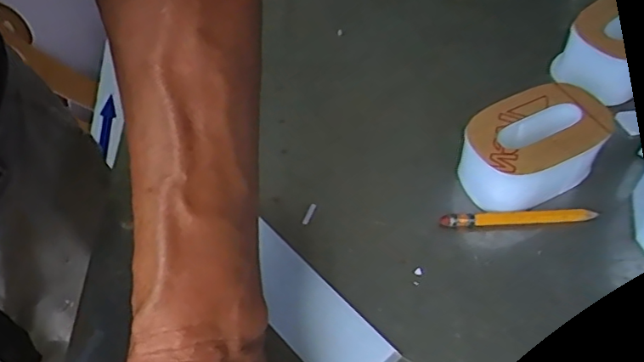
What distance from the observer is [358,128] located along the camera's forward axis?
37.8cm

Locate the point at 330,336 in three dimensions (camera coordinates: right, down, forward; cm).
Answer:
(0.4, 8.3, 30.0)

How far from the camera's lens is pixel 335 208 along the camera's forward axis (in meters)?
0.349

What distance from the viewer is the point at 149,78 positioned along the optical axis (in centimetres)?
22.5

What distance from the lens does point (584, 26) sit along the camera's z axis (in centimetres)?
38.8

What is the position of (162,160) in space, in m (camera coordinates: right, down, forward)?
(-0.064, -0.008, 0.226)

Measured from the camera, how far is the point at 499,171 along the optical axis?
1.025 ft

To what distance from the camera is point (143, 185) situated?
0.229 meters

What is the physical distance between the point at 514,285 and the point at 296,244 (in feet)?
0.414

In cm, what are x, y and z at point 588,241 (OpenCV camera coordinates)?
(15.3, 3.5, 32.5)

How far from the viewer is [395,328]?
301 mm

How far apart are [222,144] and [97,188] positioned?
0.717 feet

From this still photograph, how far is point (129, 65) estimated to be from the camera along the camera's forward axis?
229 mm

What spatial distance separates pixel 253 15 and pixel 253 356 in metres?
0.146

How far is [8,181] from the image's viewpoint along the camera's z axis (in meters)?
0.346

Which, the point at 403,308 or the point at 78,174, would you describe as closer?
the point at 403,308

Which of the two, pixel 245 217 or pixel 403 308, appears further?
pixel 403 308

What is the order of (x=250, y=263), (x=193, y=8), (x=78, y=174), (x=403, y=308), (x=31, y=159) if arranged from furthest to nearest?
(x=78, y=174) → (x=31, y=159) → (x=403, y=308) → (x=250, y=263) → (x=193, y=8)

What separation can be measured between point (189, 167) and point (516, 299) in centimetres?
19.5

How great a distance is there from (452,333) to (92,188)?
0.885 feet

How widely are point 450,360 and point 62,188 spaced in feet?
0.905

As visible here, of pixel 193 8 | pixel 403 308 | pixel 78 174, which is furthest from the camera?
pixel 78 174

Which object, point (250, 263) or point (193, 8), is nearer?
point (193, 8)
